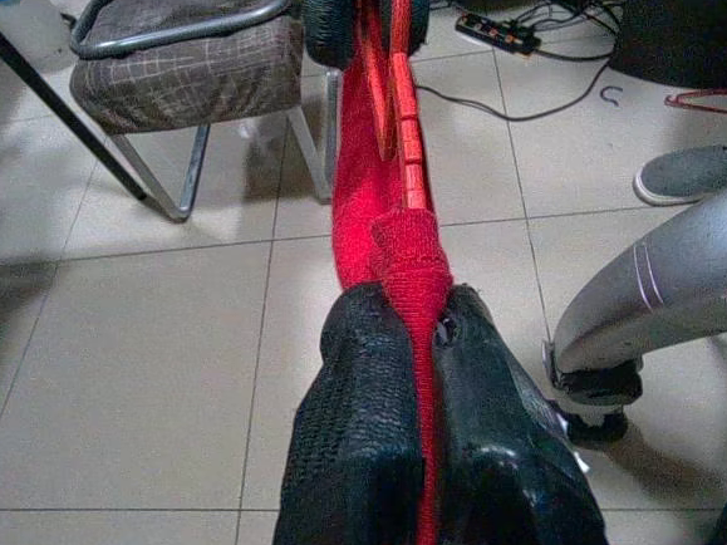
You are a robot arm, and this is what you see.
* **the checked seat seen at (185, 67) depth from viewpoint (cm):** 88
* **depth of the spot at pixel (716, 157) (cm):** 90
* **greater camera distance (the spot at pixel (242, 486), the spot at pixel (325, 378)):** spot at pixel (242, 486)
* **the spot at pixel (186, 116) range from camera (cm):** 95
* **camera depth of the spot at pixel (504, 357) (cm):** 7
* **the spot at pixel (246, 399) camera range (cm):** 97
